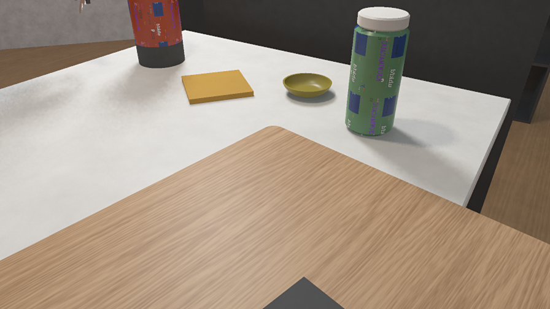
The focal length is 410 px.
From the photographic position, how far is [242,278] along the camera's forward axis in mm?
335

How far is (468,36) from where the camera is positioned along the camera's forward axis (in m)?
0.709

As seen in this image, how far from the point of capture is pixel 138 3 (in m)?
0.696

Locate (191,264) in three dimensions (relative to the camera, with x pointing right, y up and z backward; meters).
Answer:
(-0.072, -0.094, -0.348)

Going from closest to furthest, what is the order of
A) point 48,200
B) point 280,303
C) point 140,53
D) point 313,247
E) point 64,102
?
point 280,303
point 313,247
point 48,200
point 64,102
point 140,53

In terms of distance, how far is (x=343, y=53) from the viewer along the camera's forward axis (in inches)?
33.83

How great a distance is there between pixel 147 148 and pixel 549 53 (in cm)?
201.9

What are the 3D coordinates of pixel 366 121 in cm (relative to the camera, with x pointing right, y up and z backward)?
(11.7, 4.2, -52.3)

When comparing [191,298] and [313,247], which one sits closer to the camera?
[191,298]

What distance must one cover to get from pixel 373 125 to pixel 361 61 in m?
0.087

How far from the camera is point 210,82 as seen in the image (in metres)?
0.675

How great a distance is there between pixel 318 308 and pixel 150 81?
56.0 cm

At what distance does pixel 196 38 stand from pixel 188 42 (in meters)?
0.030

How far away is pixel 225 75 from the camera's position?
701 mm

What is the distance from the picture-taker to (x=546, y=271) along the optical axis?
1.117 ft

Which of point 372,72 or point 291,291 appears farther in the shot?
point 372,72

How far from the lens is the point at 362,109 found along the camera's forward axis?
1.697ft
